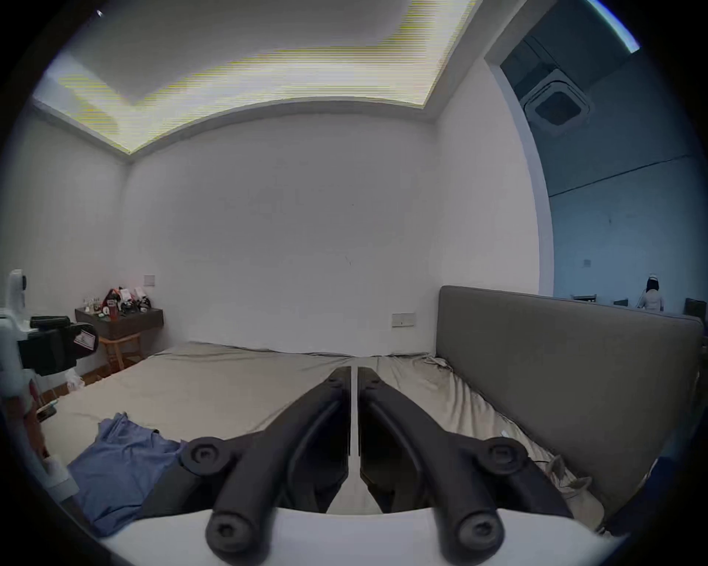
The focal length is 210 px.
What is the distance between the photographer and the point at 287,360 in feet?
4.127

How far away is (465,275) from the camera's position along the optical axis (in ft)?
3.717

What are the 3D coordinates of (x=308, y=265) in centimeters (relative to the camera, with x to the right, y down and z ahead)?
(-30.3, -11.9, 137.6)

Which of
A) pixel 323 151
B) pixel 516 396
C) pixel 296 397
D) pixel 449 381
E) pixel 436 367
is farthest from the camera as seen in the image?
pixel 323 151

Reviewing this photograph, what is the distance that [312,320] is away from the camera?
1.395m

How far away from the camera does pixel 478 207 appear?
3.212ft

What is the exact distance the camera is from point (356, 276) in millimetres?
1394

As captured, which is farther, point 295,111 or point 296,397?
point 295,111

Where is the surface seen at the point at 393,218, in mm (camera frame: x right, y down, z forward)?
(272, -448, 1386)

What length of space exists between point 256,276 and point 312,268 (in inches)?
16.18

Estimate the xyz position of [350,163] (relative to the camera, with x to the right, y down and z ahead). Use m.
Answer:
(-0.023, -0.866, 1.354)

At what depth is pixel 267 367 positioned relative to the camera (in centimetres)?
113.1

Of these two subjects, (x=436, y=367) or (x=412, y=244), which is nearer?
(x=436, y=367)

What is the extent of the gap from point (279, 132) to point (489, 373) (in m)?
2.071

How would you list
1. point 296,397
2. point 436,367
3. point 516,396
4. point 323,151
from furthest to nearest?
1. point 323,151
2. point 436,367
3. point 296,397
4. point 516,396

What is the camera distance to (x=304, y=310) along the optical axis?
4.556ft

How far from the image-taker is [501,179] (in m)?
0.748

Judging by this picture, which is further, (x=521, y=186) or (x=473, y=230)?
(x=473, y=230)

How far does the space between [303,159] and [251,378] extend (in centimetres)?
147.6

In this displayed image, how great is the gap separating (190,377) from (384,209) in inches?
62.87

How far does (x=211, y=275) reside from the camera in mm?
1343

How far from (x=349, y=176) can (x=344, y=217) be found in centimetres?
30.8

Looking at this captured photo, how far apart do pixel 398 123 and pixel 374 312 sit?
4.949 feet
